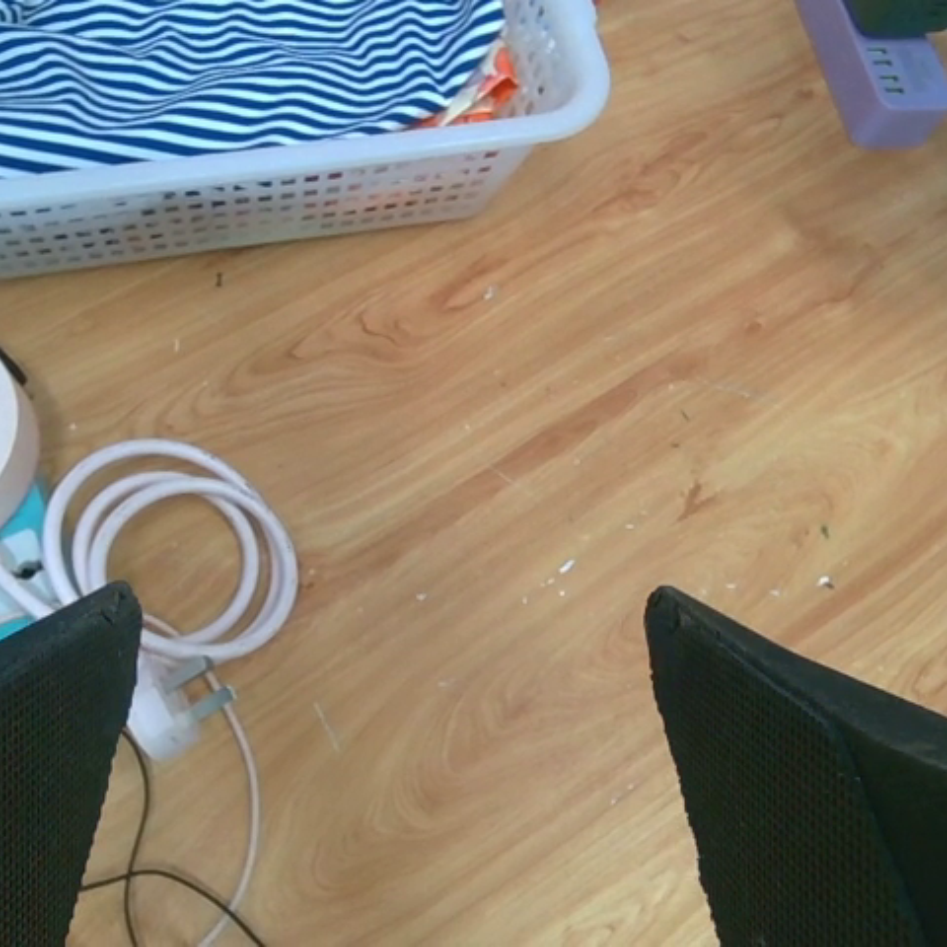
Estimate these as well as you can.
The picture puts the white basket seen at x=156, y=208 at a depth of 14.6 in.
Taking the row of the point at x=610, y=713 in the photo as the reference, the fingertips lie above it.
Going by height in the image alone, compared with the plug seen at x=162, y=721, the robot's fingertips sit higher.
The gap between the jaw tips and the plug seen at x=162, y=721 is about 7.7 in.
